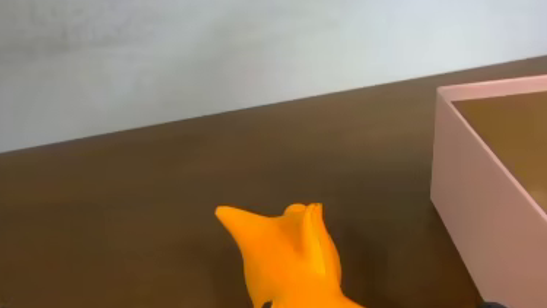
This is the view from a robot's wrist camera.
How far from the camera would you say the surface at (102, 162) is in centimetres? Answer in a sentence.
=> It's 54.3 cm away.
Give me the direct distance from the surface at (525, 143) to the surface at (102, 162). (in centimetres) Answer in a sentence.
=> It's about 42.8 cm.
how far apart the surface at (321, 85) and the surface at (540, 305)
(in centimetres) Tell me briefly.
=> ~44.2 cm
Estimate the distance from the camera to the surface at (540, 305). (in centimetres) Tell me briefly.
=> Around 22.7 cm.
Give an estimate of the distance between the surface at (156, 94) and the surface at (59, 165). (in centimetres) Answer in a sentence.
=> My estimate is 14.9 cm.
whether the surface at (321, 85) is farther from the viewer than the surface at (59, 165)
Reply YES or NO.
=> YES
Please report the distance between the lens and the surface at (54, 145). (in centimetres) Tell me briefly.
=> 60.3 cm, roughly.
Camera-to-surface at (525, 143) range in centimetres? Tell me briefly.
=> 35.3 cm or so.
